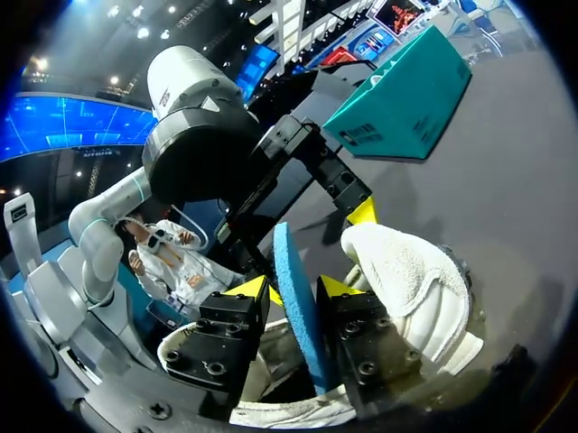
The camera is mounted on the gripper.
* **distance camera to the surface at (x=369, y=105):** 253 mm
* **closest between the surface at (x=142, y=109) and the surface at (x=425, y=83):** the surface at (x=425, y=83)
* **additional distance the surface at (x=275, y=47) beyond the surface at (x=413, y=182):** 4682 mm
